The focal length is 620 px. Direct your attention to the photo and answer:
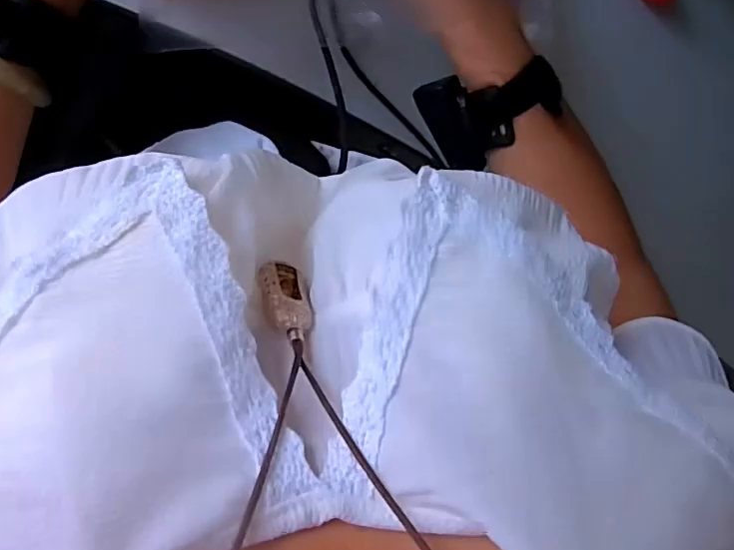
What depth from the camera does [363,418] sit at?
0.172 m

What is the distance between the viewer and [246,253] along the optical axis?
0.191 meters

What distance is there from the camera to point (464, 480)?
6.17 inches

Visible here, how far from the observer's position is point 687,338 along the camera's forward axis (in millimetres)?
295

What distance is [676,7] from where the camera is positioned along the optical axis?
61.1cm

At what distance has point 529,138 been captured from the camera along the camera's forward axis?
358 mm

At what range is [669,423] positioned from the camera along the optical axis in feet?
0.610

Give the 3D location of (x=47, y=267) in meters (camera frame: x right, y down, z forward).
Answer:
(-0.094, -0.003, 0.165)

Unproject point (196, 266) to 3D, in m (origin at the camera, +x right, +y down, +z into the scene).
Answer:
(-0.049, -0.002, 0.174)

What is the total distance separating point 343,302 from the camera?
0.680ft

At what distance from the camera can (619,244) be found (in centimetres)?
36.1
